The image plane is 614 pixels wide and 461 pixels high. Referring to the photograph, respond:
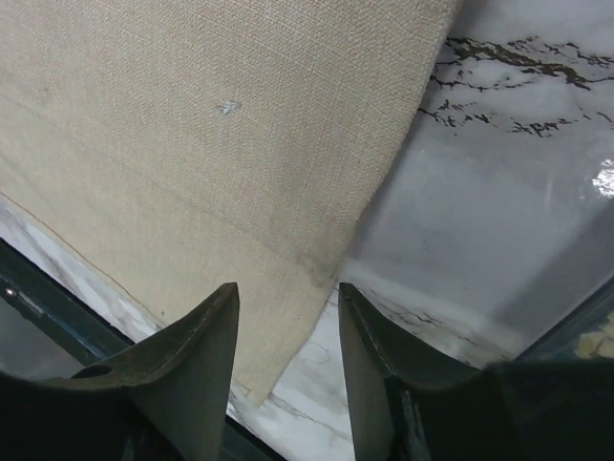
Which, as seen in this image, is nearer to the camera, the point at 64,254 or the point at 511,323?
the point at 511,323

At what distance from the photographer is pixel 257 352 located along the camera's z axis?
0.240 meters

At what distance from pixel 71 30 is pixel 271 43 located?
100 millimetres

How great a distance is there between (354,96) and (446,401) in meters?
0.100

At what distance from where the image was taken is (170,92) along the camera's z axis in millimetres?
163

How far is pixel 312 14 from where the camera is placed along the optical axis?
11.8 cm

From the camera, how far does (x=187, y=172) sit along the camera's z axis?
18.4 centimetres

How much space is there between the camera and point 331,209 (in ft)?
0.505

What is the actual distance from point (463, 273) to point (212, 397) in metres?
0.090

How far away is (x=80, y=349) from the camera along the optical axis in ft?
1.359

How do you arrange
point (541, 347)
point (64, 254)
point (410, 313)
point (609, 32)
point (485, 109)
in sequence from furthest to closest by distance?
point (64, 254) → point (410, 313) → point (541, 347) → point (485, 109) → point (609, 32)

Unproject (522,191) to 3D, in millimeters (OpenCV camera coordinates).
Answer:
(60, -11, 116)

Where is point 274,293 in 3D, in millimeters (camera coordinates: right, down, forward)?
(-16, 31, 200)

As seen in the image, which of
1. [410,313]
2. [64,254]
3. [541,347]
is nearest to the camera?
[541,347]

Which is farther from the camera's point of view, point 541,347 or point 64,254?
point 64,254

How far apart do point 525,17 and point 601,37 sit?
0.016m

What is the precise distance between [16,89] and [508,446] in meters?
0.270

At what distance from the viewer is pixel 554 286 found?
125 millimetres

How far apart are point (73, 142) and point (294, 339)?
15.6cm

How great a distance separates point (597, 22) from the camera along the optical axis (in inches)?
3.50

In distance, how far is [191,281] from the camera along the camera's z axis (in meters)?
0.234

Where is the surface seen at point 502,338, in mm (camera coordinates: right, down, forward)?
(70, 39, 146)
